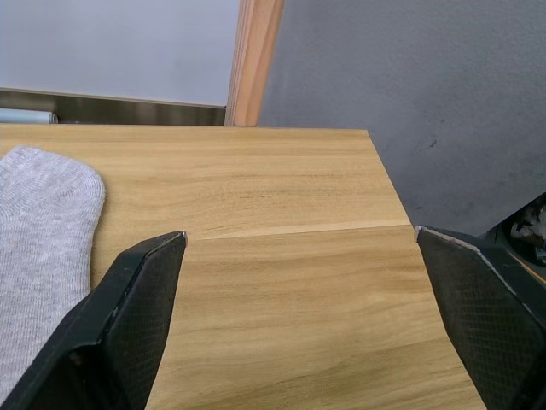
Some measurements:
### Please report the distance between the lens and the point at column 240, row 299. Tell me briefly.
Estimated at 19.0 cm.

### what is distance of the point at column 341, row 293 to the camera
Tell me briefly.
20.0 cm, roughly.

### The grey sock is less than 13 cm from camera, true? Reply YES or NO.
NO.

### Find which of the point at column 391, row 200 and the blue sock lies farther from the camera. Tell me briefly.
I don't see the blue sock anywhere in the frame.

